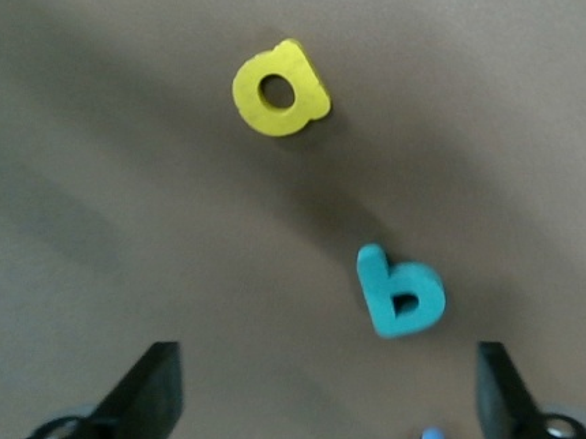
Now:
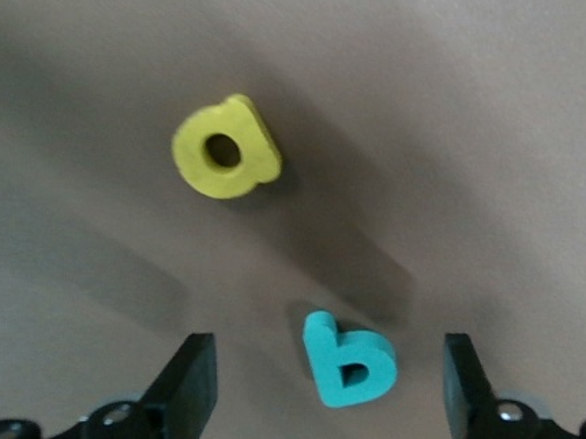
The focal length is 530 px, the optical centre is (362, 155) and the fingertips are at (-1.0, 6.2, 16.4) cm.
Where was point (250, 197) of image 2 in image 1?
[302, 134]
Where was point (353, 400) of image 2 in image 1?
[404, 329]
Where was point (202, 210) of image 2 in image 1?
[259, 148]
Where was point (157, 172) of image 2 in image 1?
[216, 114]
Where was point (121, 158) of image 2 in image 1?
[186, 103]
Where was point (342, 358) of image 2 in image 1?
[394, 287]
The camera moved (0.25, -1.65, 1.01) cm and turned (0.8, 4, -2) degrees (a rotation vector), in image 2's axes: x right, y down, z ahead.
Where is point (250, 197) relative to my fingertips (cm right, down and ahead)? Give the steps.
In image 1: (302, 134)
Lens distortion: small
Without the rotation = (302, 134) rotated by (-0.8, -4, 2) degrees = (265, 138)
Shift in y = 138 − 197 = -59 px
Pixels from centre = 138 − 155 = -17 px
Depth = (focal length × move down − pixels from centre × move ahead) ÷ shift = (530 × (-1.65) − (-17) × 1.01) ÷ (-59) = (-874.5 − (-17.17)) ÷ (-59) = -857.33 ÷ (-59) = 14.5 cm
Right of the camera = (x − centre x) × depth ÷ focal length = (250 − 362) × 14.5 ÷ 530 = -3.1 cm
Down from the camera = (y − centre y) × depth ÷ focal length = (197 − 155) × 14.5 ÷ 530 = 1.1 cm
From the fingertips = (right, down, depth) − fingertips = (-3.1, 1.1, 14.5) − (-1.0, 6.2, 16.4) = (-2.1, -5.1, -1.9) cm
Between the fingers? no
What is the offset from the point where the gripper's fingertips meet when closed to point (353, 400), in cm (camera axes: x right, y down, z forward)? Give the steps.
In image 1: (404, 329)
Lens distortion: small
Without the rotation = (404, 329) rotated by (-0.8, -4, 2) degrees = (361, 337)
Shift in y = 337 − 400 = -63 px
Pixels from centre = 337 − 155 = 182 px
Depth = (focal length × move down − pixels from centre × move ahead) ÷ shift = (530 × (-1.65) − 182 × 1.01) ÷ (-63) = (-874.5 − 183.82) ÷ (-63) = -1058.32 ÷ (-63) = 16.8 cm
Right of the camera = (x − centre x) × depth ÷ focal length = (353 − 362) × 16.8 ÷ 530 = -0.3 cm
Down from the camera = (y − centre y) × depth ÷ focal length = (400 − 155) × 16.8 ÷ 530 = 7.8 cm
From the fingertips = (right, down, depth) − fingertips = (-0.3, 7.8, 16.8) − (-1.0, 6.2, 16.4) = (0.7, 1.6, 0.4) cm
Between the fingers? maybe
